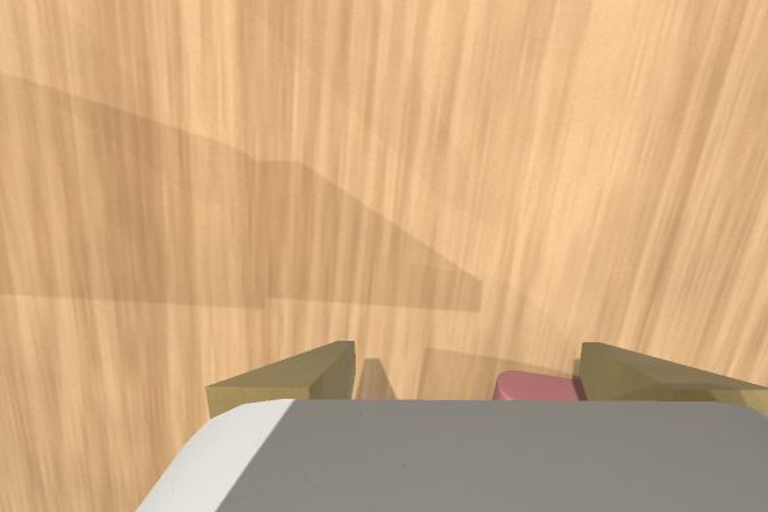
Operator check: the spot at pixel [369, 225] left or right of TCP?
left

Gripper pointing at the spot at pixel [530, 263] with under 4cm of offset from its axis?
Yes

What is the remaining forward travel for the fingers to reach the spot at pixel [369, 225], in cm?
2.2

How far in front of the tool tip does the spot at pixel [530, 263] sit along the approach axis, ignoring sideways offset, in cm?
2.1

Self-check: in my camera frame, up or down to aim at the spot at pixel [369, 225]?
up

